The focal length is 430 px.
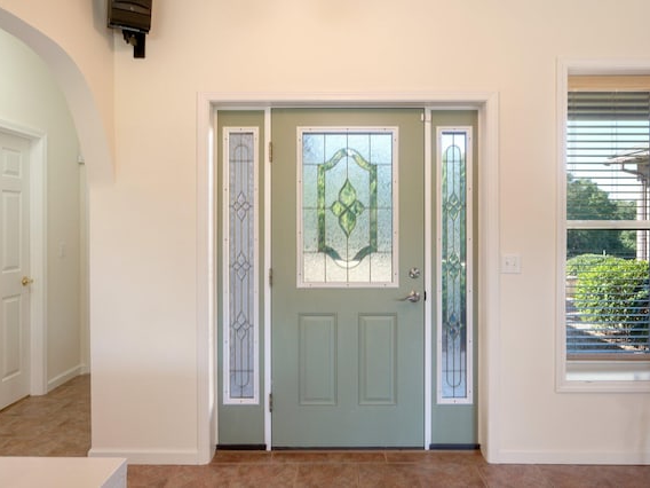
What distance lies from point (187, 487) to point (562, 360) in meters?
2.09

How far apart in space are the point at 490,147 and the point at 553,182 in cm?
39

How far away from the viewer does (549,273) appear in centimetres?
232

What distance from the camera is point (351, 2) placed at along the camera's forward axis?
234cm

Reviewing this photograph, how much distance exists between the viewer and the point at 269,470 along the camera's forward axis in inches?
91.3

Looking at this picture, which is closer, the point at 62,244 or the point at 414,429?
the point at 414,429

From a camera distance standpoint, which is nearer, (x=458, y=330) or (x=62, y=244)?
(x=458, y=330)

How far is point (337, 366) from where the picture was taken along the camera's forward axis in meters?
2.50

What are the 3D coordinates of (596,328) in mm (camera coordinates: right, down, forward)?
(1579, 488, 2432)

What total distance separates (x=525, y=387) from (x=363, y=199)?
4.54ft

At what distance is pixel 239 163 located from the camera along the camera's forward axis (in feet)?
8.25

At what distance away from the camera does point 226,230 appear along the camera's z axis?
8.23ft

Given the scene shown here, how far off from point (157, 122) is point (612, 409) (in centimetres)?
297

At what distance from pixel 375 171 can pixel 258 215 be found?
0.73m

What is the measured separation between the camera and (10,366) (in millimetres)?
3265

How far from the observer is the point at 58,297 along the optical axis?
361 cm

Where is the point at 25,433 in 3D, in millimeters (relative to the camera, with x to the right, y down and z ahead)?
(-1899, 1204, 2801)

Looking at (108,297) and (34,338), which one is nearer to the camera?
(108,297)

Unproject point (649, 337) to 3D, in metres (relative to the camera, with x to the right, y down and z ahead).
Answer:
(1.88, 0.54, 2.41)

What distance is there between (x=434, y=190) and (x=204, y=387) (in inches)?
67.0

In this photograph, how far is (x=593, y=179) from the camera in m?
2.40
